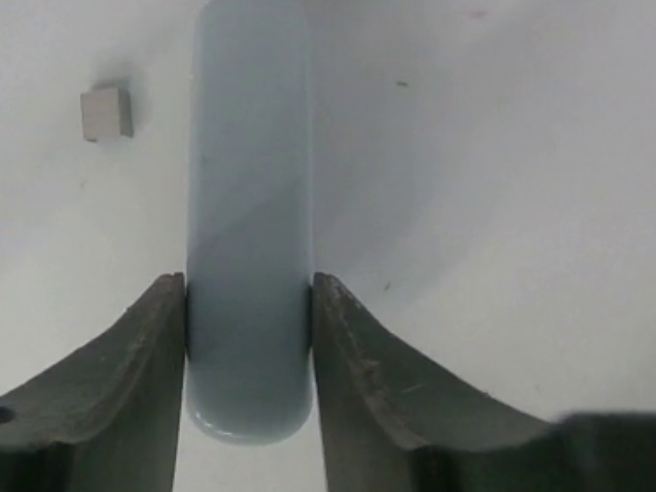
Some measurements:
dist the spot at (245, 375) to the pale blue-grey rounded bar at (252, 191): 4 cm
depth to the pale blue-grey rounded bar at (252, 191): 14 cm
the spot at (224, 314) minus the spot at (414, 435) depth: 7 cm
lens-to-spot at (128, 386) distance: 8 cm
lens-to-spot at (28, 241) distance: 21 cm
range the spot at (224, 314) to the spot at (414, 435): 8 cm
